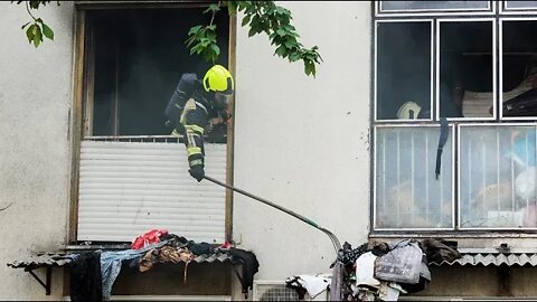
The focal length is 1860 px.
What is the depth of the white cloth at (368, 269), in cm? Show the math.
Endpoints: (368, 251), (368, 285)
Actual size ≈ 31.1 cm
Size in pixels = 285 − 251 = 34 px
Depth = focal length × actual size ÷ size in pixels = 1860 × 31.1 ÷ 34 = 1701.4 cm
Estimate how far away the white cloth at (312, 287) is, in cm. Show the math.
Endpoints: (297, 279), (331, 279)
Actual size ≈ 31.0 cm
Size in pixels = 331 − 297 = 34 px
Depth = focal length × actual size ÷ size in pixels = 1860 × 31.0 ÷ 34 = 1695.9 cm
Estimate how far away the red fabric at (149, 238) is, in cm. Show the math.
Endpoints: (130, 244), (168, 231)
Actual size ≈ 39.0 cm
Size in pixels = √((168 − 130)² + (244 − 231)²) = 40 px
Depth = focal length × actual size ÷ size in pixels = 1860 × 39.0 ÷ 40 = 1813.5 cm
